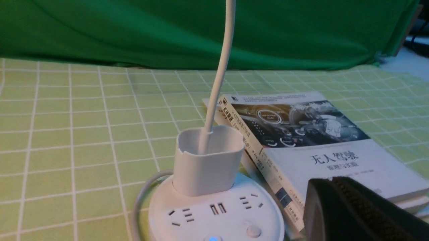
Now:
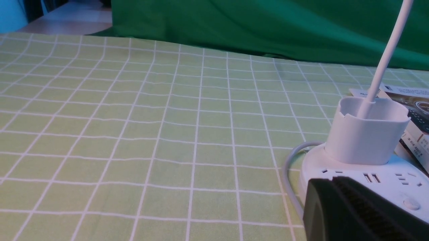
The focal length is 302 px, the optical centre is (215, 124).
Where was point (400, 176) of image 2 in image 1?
[244, 200]
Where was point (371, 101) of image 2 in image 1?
[209, 131]
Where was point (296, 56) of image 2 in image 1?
[151, 64]
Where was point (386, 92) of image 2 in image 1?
[232, 104]
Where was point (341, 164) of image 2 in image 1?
[189, 198]
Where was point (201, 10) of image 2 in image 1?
[26, 17]
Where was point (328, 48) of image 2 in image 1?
[182, 55]
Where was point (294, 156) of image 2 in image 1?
[147, 191]
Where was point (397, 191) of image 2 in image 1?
[241, 219]
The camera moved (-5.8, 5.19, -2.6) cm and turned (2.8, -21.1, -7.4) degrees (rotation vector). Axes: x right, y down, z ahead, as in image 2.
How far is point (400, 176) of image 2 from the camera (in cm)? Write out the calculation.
Same point in image 1: (244, 200)
Lens distortion: small
Without the rotation = (244, 200) rotated by (-2.8, 21.1, 7.4) degrees = (354, 236)
Disparity in y = 236 − 176 = 60 px
Pixels from centre = 236 − 124 = 112 px
Depth = (focal length × move down − pixels from centre × move ahead) / disparity = (302 × 5.19 − 112 × (-2.6)) / 60 = (1567.38 − (-291.2)) / 60 = 1858.58 / 60 = 31.0 cm
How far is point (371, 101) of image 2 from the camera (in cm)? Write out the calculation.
Same point in image 1: (209, 131)
Lens distortion: small
Without the rotation = (209, 131) rotated by (-2.8, 21.1, 7.4) degrees = (323, 154)
Disparity in y = 154 − 101 = 53 px
Pixels from centre = 154 − 124 = 30 px
Depth = (focal length × move down − pixels from centre × move ahead) / disparity = (302 × 5.19 − 30 × (-2.6)) / 53 = (1567.38 − (-78)) / 53 = 1645.38 / 53 = 31.0 cm
